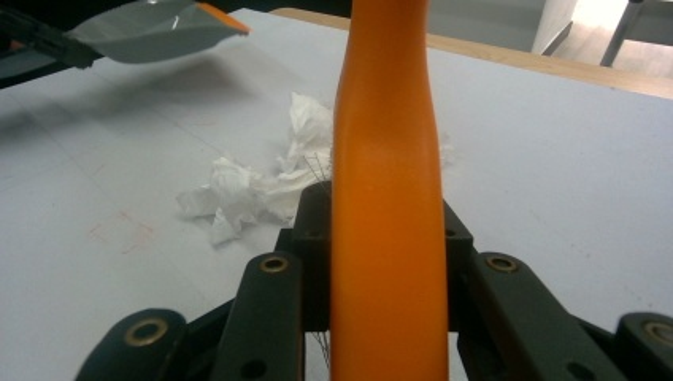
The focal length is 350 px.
Prompt: Estimate how far from the lens the scraps @ (254, 186) is. (Unit: inches) Return JSON.
Response: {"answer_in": 8.6}

Prompt: Tell me the distance between the scraps @ (254, 186) and the dustpan @ (149, 37). (Unit: inches) Return JSON.
Response: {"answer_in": 8.8}

Prompt: How far off is pixel (370, 164) from whoever took this picture in inches? Return JSON.
Response: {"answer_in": 2.9}

Prompt: distance camera the dustpan @ (149, 37)
(Unit: inches) Return JSON.
Response: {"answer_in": 13.0}

Prompt: Please determine how far apart pixel (32, 130) and pixel (205, 110) are. (Unit: inches) Return JSON.
Response: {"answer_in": 7.0}

Prompt: What distance separates pixel (165, 124) from pixel (370, 164) in inches? Return JSON.
Response: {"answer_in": 13.2}

Prompt: At what distance from the camera does pixel (205, 110) appear in inches? Return JSON.
Response: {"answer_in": 14.5}

Prompt: How far is pixel (124, 92) from me, looking through this camera in inches? Return JSON.
Response: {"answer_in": 16.1}

